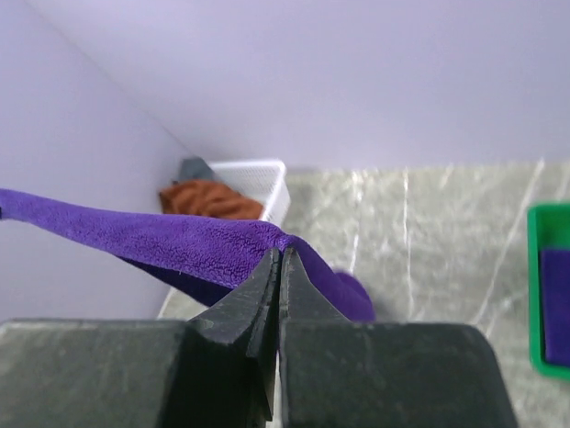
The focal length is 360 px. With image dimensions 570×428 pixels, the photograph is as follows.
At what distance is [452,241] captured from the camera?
0.626 metres

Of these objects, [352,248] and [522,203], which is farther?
[352,248]

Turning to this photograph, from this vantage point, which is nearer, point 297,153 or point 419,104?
point 419,104

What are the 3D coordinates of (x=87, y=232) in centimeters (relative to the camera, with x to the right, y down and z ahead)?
(-12.0, 1.1, 22.0)

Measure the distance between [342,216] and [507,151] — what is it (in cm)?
33.4

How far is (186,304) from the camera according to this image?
882 mm

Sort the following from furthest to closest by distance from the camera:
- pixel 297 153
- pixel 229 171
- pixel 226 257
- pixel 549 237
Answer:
pixel 229 171 → pixel 297 153 → pixel 549 237 → pixel 226 257

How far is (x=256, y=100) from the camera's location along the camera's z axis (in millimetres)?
745

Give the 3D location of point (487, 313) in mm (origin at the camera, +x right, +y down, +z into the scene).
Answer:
(309, 152, 537)

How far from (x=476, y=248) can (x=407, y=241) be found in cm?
12.0

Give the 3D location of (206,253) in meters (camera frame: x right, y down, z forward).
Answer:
(-0.037, 0.018, 0.172)

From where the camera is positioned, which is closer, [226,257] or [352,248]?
[226,257]

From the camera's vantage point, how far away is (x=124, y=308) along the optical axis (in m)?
0.877

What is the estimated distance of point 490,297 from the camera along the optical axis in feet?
1.794

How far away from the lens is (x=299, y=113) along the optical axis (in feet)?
2.414

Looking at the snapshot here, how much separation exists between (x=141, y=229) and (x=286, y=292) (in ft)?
0.439

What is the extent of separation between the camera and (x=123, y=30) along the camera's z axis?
2.292 feet

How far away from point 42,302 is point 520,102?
0.951 metres

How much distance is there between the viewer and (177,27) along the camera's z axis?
2.118 feet

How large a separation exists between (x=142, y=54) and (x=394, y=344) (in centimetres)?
84.1

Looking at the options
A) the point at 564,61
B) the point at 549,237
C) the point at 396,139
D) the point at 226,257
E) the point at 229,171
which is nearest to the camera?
the point at 226,257

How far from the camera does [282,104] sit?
0.731m

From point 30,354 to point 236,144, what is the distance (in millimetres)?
908
